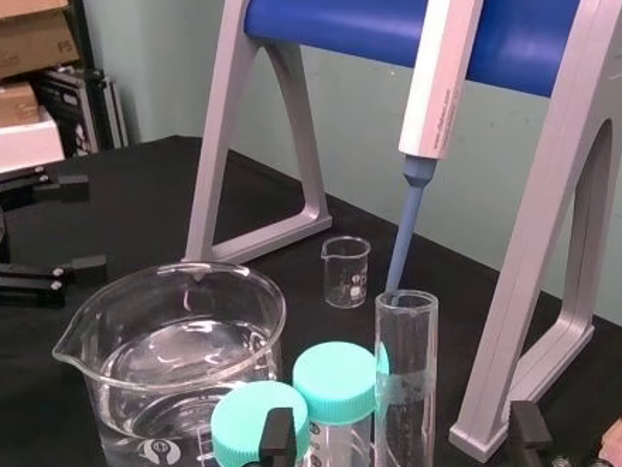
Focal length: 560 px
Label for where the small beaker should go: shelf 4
1. Depth of the surface at (x=116, y=341) from the viewer (millimeters)? No need to be exact. Don't use digits.
Two hundred seventy-nine millimetres.
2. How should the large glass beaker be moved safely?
Grip it firmly around its sides and keep it level so the liquid doesn't spill and the glass doesn't break.
3. Is the surface at (x=188, y=362) nearer to the camera than the surface at (x=344, y=163), or the other way round?
The surface at (x=188, y=362).
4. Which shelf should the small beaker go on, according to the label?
Shelf 4
5. Could you estimate how far the surface at (x=96, y=0) is from the camera (millimeters)? No need to be exact. Don't use digits.
One thousand six hundred thirty-four millimetres.
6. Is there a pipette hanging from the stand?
Yes, a pipette is hanging from the stand.
7. If I'm looking through this camera, how far away is the test tube at (x=403, y=374) (millimeters)? No need to be exact. Don't use digits.
One hundred fifty-three millimetres.
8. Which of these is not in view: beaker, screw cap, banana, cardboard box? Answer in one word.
Banana
